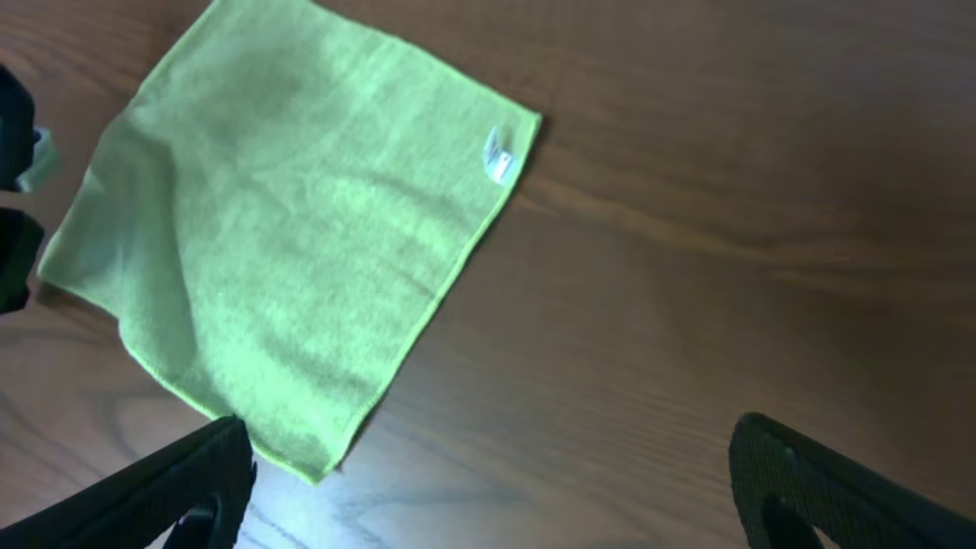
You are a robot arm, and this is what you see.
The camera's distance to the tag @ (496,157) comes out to thirty-five centimetres.
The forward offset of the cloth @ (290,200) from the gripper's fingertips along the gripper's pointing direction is twenty-eight centimetres.
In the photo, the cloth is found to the left of the gripper.
